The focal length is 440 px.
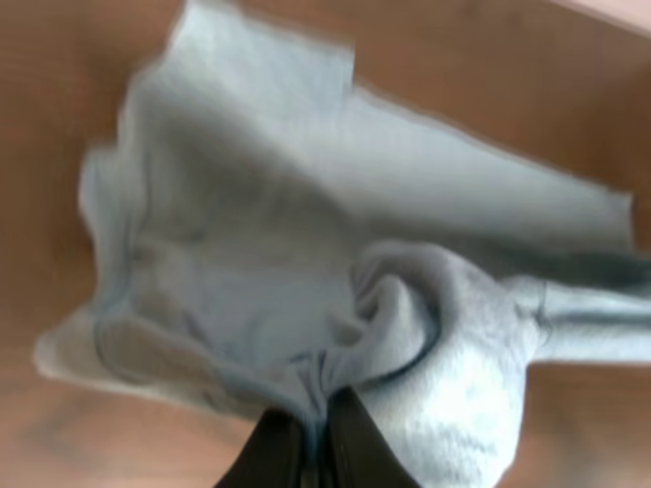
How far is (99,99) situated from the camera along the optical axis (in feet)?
1.19

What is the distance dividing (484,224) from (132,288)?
0.38m

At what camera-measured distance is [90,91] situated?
36.2 cm

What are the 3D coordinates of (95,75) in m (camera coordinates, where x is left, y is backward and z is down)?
(0.195, -0.366, -0.143)

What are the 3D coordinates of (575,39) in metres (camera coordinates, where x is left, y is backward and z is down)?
(-0.392, -0.693, -0.320)

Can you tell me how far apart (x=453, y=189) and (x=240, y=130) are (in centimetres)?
24.5

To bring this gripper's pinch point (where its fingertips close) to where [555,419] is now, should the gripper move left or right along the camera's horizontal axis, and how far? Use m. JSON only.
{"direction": "right", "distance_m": 0.255}

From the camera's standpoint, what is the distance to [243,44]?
1.383 ft

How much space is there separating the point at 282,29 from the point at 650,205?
1.954ft

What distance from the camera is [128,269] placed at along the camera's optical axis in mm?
336

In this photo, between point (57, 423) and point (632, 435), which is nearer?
point (57, 423)

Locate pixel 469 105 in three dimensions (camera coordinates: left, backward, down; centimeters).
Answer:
(-18.0, -55.3, -17.4)

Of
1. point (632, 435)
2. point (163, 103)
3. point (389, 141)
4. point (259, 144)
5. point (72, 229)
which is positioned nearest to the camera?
point (72, 229)

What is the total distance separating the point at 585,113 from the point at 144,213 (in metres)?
0.63

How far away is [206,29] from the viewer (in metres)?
0.41

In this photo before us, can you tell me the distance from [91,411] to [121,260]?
4.31 inches

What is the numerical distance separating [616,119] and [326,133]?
1.698ft

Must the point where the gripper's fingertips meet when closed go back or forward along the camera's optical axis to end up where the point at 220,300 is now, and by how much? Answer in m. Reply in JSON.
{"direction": "forward", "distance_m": 0.253}

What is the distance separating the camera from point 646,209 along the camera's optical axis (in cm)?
66.0

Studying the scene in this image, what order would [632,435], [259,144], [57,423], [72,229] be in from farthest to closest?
[632,435]
[259,144]
[72,229]
[57,423]

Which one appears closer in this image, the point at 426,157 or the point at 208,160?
the point at 208,160

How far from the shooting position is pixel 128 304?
0.32 meters

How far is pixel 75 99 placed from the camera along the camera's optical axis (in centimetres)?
35.4

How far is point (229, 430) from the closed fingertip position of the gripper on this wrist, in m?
0.28

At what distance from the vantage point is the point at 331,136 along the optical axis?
0.44 metres

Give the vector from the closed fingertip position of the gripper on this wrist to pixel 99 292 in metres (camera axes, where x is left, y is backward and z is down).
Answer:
(0.164, -0.225, 0.002)

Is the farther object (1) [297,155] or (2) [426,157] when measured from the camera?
(2) [426,157]
